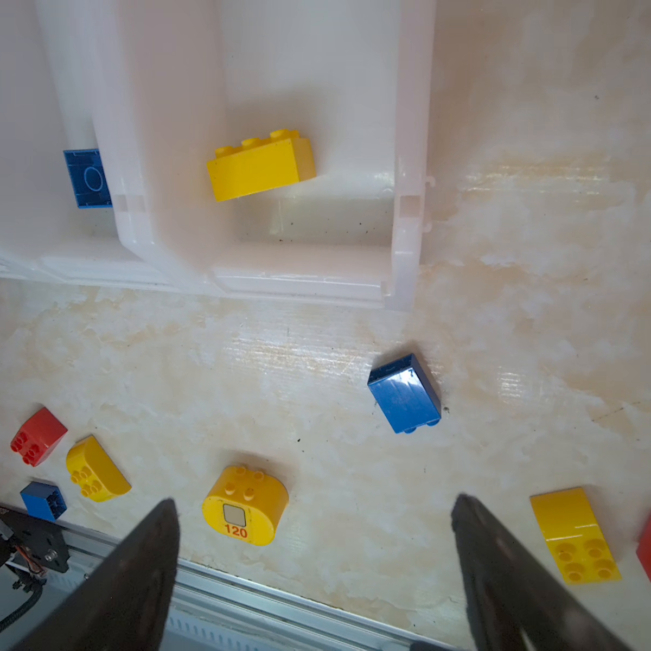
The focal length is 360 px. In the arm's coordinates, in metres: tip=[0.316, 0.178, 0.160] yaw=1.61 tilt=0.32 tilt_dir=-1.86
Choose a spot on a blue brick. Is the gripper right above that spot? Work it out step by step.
Blue brick: pixel (399, 383)
Spot straight below the gripper: (381, 310)
Gap right in the picture ~ 0.016 m
Gap up in the picture ~ -0.038 m
Picture right, in the arm's axes = (cos(yaw), sin(yaw)) = (cos(1.61), sin(1.61)) = (-0.039, 0.999)
Picture up, in the arm's axes = (-sin(yaw), cos(yaw)) = (-0.999, -0.039)
Move = gap right * picture right + gap up * picture up = 0.016 * (-0.039, 0.999) + (-0.038) * (-0.999, -0.039) = (0.037, 0.017) m
Goal = tip + move = (0.316, 0.178) + (0.037, 0.017) = (0.353, 0.195) m
Length of the move = sqrt(0.037**2 + 0.017**2) = 0.041 m
Lined up (within 0.02 m)? 0.041 >= 0.02, so no
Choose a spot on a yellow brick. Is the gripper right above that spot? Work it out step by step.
Yellow brick: pixel (573, 534)
Spot straight below the gripper: (381, 310)
Gap right in the picture ~ 0.125 m
Gap up in the picture ~ -0.119 m
Picture right, in the arm's axes = (cos(yaw), sin(yaw)) = (cos(1.61), sin(1.61)) = (-0.039, 0.999)
Picture up, in the arm's axes = (-sin(yaw), cos(yaw)) = (-0.999, -0.039)
Move = gap right * picture right + gap up * picture up = 0.125 * (-0.039, 0.999) + (-0.119) * (-0.999, -0.039) = (0.114, 0.130) m
Goal = tip + move = (0.316, 0.178) + (0.114, 0.130) = (0.430, 0.308) m
Length of the move = sqrt(0.114**2 + 0.130**2) = 0.173 m
Lined up (within 0.02 m)? 0.173 >= 0.02, so no
